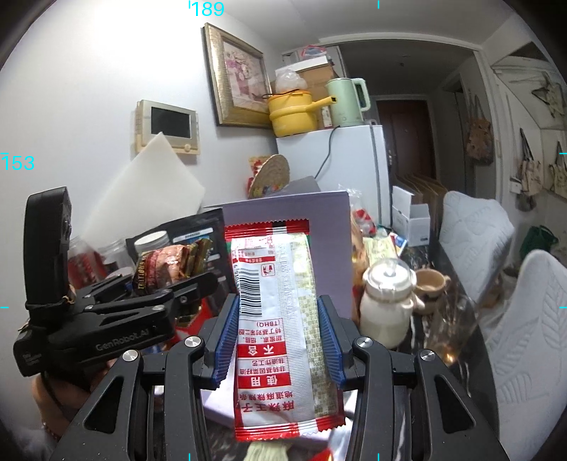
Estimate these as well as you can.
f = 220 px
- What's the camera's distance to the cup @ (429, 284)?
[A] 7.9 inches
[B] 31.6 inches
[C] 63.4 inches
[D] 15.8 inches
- D
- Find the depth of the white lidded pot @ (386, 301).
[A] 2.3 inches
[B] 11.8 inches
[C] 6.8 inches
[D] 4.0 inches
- B
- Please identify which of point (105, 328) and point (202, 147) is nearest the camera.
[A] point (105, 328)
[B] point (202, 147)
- A
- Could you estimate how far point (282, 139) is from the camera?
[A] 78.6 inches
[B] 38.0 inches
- B
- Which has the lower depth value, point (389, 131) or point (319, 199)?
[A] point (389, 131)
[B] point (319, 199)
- B
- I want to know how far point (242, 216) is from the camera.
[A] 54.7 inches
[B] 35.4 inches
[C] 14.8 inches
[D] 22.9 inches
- C
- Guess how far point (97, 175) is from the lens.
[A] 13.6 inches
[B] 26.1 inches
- A
